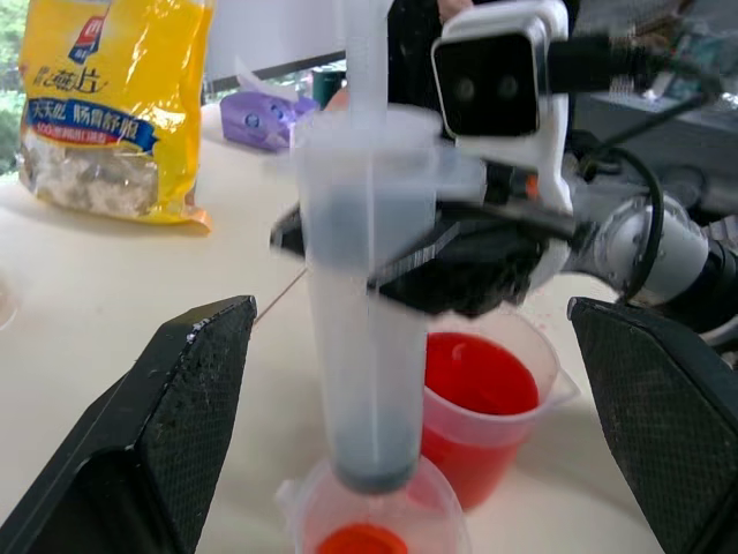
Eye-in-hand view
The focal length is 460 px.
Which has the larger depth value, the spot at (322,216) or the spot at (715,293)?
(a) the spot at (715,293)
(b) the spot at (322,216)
a
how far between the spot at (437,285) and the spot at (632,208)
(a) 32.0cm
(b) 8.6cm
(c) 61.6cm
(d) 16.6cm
d
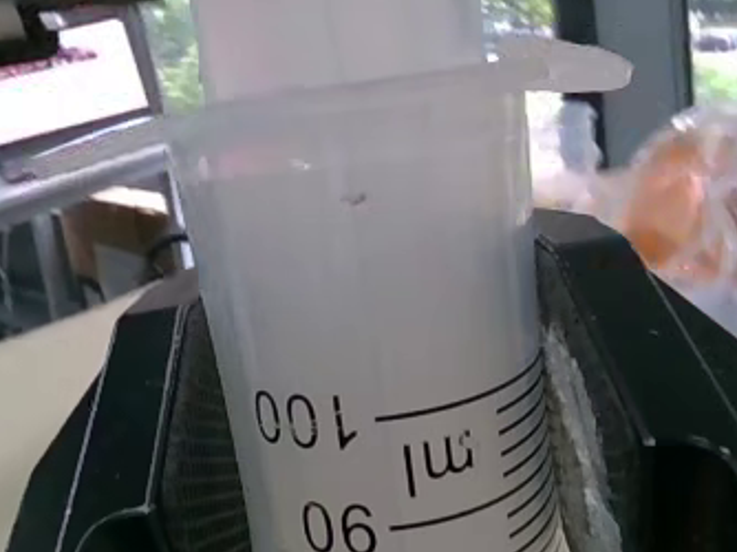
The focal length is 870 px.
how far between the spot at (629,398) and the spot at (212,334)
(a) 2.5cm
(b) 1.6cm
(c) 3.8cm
c
